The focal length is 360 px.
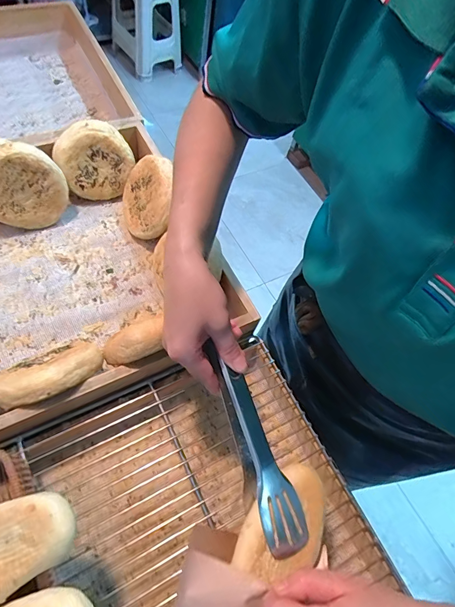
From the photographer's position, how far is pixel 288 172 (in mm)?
1768

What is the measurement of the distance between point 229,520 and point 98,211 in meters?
0.486

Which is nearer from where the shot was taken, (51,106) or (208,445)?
(208,445)

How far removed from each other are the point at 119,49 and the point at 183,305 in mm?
2319

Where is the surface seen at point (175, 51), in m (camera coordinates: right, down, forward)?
(-0.317, -1.532, 2.141)

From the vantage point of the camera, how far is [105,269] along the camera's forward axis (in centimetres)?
53.5

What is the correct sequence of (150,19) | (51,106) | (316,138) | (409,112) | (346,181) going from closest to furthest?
(409,112), (346,181), (316,138), (51,106), (150,19)

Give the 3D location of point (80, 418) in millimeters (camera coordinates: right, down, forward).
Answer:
(-165, 128, 398)

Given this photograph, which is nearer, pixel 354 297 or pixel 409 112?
pixel 409 112

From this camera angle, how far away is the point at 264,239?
66.37 inches

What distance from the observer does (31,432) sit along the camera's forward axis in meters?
0.381

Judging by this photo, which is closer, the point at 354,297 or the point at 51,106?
the point at 354,297

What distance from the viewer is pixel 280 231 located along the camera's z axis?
1724mm

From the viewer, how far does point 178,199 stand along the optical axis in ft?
1.134

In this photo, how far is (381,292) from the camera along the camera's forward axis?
24.0 centimetres

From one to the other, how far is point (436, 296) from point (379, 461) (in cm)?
47.3

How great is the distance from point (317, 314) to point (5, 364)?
1.303ft

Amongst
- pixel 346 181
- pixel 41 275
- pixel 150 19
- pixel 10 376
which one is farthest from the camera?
pixel 150 19

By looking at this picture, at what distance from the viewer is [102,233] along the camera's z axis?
0.567 metres

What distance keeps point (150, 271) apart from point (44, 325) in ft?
0.547

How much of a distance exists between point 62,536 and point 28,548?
0.028m

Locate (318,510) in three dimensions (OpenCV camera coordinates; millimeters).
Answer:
(84, 192, 343)

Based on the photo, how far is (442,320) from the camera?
0.217m
